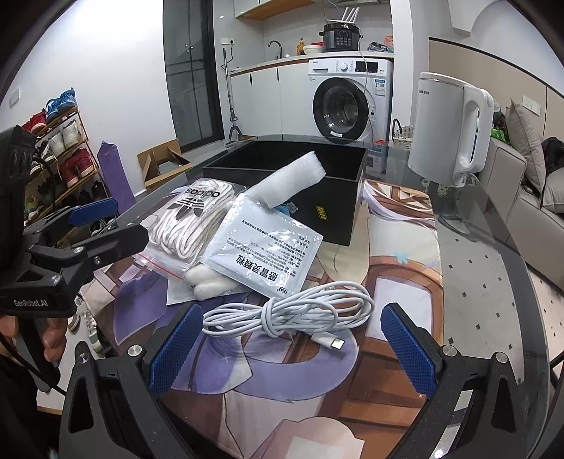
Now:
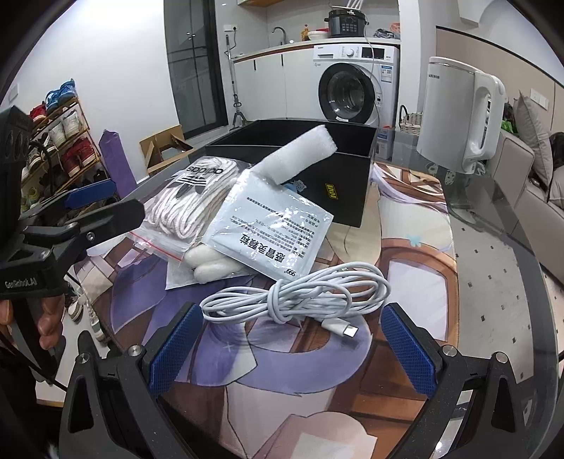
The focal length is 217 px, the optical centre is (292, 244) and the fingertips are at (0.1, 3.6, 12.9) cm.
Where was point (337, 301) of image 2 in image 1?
[326, 316]
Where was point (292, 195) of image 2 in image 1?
[284, 218]
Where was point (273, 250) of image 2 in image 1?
[266, 270]
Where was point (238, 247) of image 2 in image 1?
[234, 267]
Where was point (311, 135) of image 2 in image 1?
[301, 162]
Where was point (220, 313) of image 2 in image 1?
[218, 328]
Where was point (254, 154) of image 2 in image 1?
[249, 177]
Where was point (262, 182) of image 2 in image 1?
[256, 206]
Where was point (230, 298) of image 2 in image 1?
[227, 314]
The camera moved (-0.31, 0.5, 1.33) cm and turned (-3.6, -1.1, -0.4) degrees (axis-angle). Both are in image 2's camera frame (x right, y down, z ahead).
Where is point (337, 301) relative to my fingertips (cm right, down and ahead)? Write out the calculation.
Same point in image 1: (326, 316)
Lens distortion: small
With the camera's turn undone = (326, 316) rotated by (3.6, 1.1, 0.4) degrees = (329, 302)
Parallax in x = 329 − 337 = -8 px, too small to triangulate
Depth by eye ≈ 13.4 cm
Right of the camera = (x − centre x) × depth ÷ focal length = (337 − 292) × 13.4 ÷ 217 = 2.8 cm
Down from the camera = (y − centre y) × depth ÷ focal length = (301 − 244) × 13.4 ÷ 217 = 3.5 cm
Offset = (right, down, depth) − fingertips = (2.8, 3.5, 13.4) − (0.1, 3.6, 12.9) = (2.7, -0.1, 0.5) cm
Between the fingers? maybe
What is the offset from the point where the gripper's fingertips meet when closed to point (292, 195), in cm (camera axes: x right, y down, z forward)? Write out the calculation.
Same point in image 1: (284, 218)
Lens distortion: small
With the camera's turn undone = (284, 218) rotated by (3.6, 1.1, 0.4) degrees = (288, 204)
Parallax in y = 204 − 195 = 9 px, too small to triangulate
Depth by eye ≈ 17.1 cm
Right of the camera = (x − centre x) × depth ÷ focal length = (292 − 292) × 17.1 ÷ 217 = 0.0 cm
Down from the camera = (y − centre y) × depth ÷ focal length = (195 − 244) × 17.1 ÷ 217 = -3.9 cm
Offset = (right, down, depth) − fingertips = (0.0, -3.9, 17.1) − (0.1, 3.6, 12.9) = (-0.1, -7.5, 4.2) cm
Between the fingers? no
